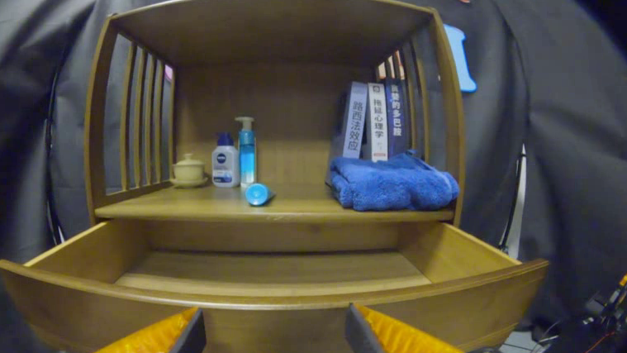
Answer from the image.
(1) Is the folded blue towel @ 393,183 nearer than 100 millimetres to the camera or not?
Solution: no
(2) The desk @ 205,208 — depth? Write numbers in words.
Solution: three hundred fifty-three millimetres
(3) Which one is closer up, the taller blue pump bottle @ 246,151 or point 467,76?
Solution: the taller blue pump bottle @ 246,151
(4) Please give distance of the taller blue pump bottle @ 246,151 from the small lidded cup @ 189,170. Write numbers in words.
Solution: one hundred forty-one millimetres
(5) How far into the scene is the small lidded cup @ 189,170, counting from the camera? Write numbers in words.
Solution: five hundred sixty-six millimetres
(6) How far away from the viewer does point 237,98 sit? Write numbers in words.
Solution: six hundred seventy-one millimetres
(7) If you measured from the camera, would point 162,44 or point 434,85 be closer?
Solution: point 162,44
